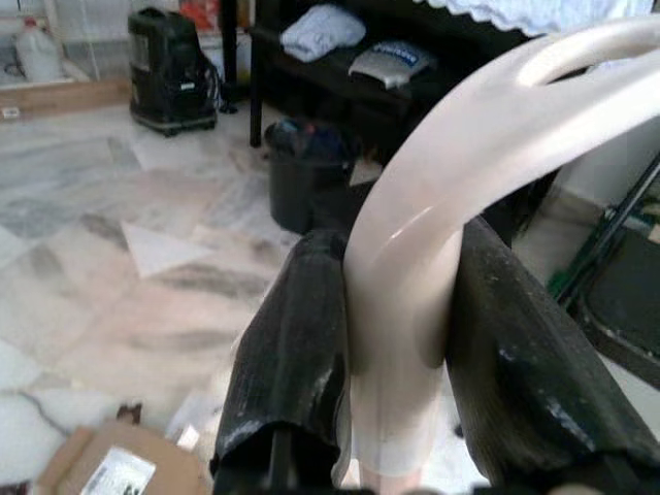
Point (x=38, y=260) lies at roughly 104 centimetres from the camera.
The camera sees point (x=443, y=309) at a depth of 7 centimetres.
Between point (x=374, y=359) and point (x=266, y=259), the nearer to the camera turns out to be point (x=374, y=359).
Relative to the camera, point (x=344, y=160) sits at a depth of 115 centimetres.
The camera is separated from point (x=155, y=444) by 69 centimetres.
